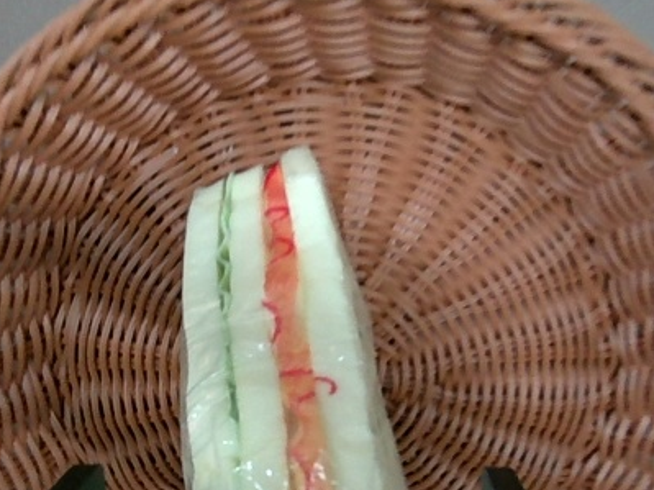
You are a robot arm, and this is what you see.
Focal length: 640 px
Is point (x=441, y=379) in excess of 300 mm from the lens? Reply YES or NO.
NO
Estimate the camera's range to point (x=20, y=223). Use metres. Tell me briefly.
The camera sees point (x=20, y=223) at a depth of 0.224 m.
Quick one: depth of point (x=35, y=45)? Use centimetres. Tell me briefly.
Point (x=35, y=45) sits 19.5 cm from the camera.
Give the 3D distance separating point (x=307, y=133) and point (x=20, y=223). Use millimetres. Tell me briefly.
The distance from point (x=307, y=133) to point (x=20, y=223) is 106 mm.
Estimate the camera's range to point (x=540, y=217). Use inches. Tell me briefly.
Along the camera's viewing axis, point (x=540, y=217) is 9.4 in out.
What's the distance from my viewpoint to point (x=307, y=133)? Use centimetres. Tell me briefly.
From the viewpoint of this photo, point (x=307, y=133) is 24.0 cm away.
